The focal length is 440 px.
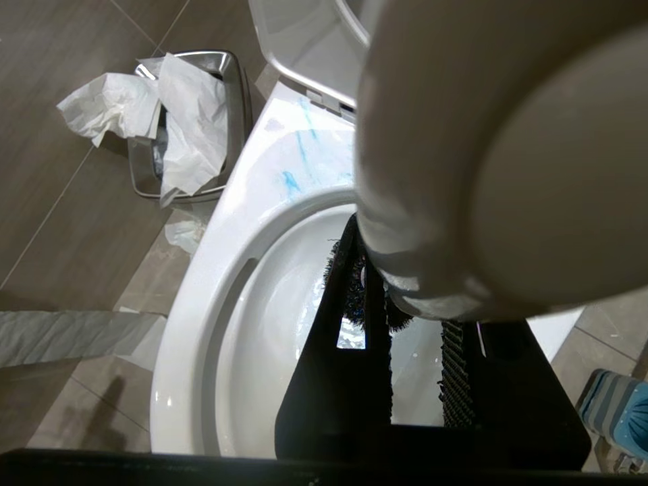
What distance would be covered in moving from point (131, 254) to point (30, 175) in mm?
311

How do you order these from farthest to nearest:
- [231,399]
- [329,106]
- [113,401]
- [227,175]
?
[113,401] > [227,175] > [231,399] > [329,106]

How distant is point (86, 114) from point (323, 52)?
1.412ft

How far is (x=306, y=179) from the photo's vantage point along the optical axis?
47.6 cm

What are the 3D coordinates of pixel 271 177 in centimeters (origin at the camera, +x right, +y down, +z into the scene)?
(-5.7, -7.1, 48.4)

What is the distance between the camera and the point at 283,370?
58.9 centimetres

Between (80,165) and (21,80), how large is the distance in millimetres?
163

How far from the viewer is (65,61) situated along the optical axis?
598mm

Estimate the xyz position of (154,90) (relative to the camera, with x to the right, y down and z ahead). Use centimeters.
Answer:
(-24.6, -22.3, 66.2)

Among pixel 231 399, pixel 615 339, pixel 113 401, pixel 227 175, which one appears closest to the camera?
pixel 231 399

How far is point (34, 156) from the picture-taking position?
0.63m

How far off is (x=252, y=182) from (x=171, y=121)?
25.7 cm

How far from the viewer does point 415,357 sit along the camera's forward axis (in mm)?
563

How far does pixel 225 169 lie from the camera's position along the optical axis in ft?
2.08

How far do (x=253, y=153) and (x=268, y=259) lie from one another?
13.1cm

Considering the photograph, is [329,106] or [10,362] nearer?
[329,106]

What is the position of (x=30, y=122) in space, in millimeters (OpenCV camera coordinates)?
(-378, -156, 600)

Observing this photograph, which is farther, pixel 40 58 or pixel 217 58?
pixel 217 58

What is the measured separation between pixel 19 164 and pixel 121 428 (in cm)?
57.0

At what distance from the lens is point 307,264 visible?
0.59 meters

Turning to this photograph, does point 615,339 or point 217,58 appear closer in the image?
point 217,58

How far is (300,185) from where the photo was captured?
47.6 cm

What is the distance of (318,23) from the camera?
34.0 cm
